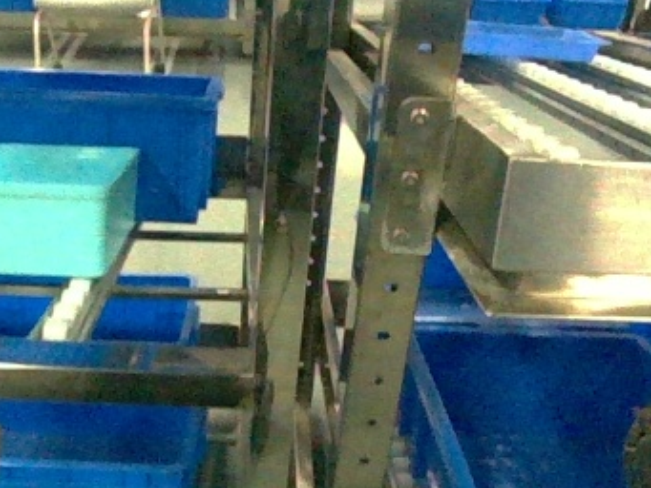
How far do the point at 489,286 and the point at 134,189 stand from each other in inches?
22.52

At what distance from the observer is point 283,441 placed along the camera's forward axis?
69.4 centimetres

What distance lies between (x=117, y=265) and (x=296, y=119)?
395 millimetres

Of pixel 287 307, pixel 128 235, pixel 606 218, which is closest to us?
pixel 606 218

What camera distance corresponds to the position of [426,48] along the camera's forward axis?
548mm

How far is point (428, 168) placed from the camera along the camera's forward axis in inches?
23.03

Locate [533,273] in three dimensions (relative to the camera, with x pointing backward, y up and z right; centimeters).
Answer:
(-49.0, -1.8, 12.7)

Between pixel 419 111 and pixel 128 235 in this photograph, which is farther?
pixel 128 235

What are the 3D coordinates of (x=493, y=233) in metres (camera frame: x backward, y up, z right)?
(-0.472, 0.006, 0.099)

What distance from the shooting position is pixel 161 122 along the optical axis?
988 mm

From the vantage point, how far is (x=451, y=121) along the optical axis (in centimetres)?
56.7

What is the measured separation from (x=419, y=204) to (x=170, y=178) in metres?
0.508

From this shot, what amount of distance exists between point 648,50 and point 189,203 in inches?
26.78

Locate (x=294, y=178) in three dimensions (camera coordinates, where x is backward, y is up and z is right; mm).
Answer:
(-578, 50, -23)

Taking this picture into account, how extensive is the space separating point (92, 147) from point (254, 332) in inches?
17.16

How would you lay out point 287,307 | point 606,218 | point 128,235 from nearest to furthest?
1. point 606,218
2. point 287,307
3. point 128,235

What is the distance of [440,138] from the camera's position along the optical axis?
573 millimetres

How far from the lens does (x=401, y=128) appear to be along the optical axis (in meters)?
0.571

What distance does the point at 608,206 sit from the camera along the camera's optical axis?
46.3 cm

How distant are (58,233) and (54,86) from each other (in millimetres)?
619

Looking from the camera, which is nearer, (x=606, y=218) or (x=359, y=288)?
(x=606, y=218)

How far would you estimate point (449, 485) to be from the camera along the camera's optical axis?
0.843 metres

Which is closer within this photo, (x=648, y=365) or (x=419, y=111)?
(x=419, y=111)
